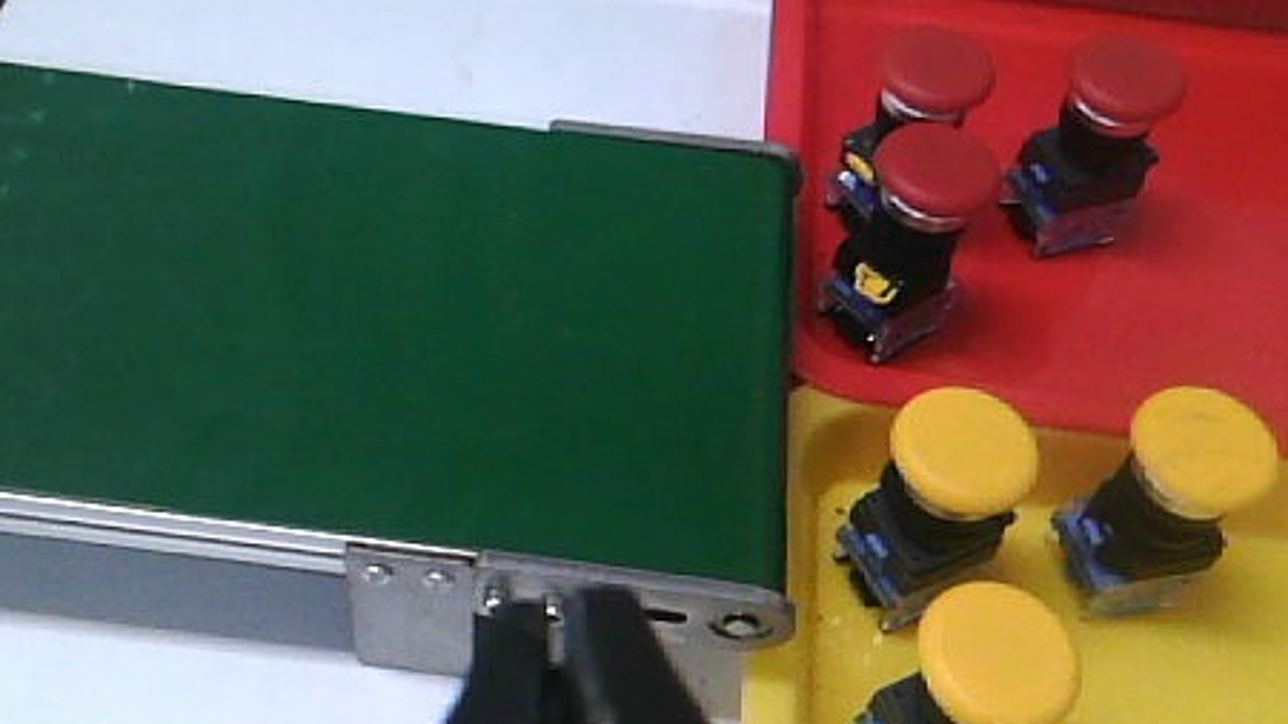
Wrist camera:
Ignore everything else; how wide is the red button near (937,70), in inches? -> around 1.4 in
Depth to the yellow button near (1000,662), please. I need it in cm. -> around 33.2 cm
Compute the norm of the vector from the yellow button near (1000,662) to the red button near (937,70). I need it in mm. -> around 202 mm
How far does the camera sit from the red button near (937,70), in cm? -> around 45.3 cm
